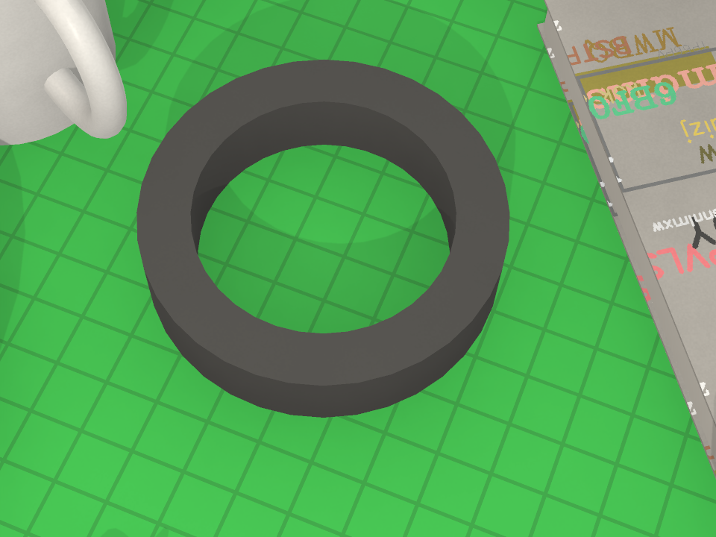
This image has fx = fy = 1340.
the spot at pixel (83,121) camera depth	39 centimetres.
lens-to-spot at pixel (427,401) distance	38 centimetres.
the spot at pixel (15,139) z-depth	42 centimetres.
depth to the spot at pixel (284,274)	40 centimetres.
